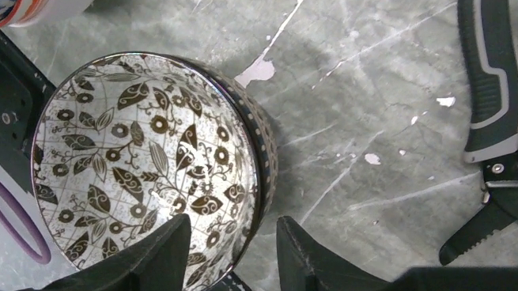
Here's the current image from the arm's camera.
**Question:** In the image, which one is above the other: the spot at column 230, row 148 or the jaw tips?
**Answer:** The spot at column 230, row 148

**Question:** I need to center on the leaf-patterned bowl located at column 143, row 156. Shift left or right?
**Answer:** Left

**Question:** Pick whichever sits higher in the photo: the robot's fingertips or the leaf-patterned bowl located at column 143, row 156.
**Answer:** The leaf-patterned bowl located at column 143, row 156

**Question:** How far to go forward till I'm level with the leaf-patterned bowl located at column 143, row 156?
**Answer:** About 5.8cm

